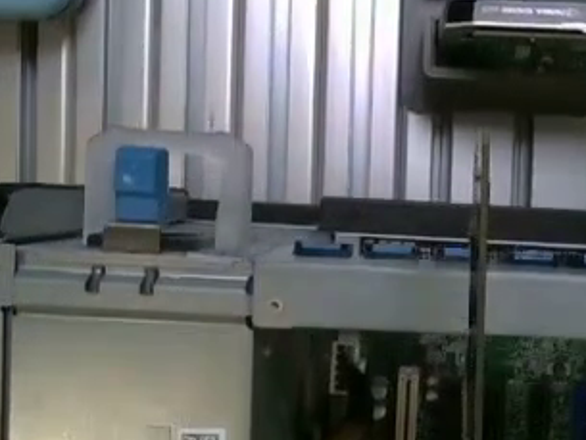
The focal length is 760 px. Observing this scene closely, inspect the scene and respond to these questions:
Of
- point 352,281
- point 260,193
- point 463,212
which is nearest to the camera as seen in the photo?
point 352,281

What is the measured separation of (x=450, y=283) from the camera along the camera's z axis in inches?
7.58

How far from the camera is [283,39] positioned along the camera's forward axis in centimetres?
36.9

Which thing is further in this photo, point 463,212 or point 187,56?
point 187,56

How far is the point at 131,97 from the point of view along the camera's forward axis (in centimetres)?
37.9

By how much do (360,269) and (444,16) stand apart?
0.448 ft

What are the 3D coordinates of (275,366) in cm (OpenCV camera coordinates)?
(-0.5, 4.6, 24.0)

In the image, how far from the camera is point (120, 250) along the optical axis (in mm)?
213

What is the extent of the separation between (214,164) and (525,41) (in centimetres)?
12.7

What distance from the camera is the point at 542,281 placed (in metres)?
0.19

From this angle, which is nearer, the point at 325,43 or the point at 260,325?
the point at 260,325

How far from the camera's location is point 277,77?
0.37m

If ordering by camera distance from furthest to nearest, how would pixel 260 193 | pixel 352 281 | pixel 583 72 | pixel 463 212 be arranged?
1. pixel 260 193
2. pixel 463 212
3. pixel 583 72
4. pixel 352 281

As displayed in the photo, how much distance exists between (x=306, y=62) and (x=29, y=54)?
133 millimetres

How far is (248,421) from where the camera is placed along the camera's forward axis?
207mm

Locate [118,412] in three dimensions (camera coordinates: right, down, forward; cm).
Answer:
(-4.6, 5.2, 21.1)

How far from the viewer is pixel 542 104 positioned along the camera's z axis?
1.146 ft

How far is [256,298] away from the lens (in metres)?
0.20

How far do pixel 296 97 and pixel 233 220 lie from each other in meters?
0.15

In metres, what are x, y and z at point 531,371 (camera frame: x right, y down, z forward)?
(0.110, 0.071, 0.338)

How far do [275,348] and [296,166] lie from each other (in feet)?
0.49

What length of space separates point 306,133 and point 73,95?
113 millimetres

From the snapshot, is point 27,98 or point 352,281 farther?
point 27,98
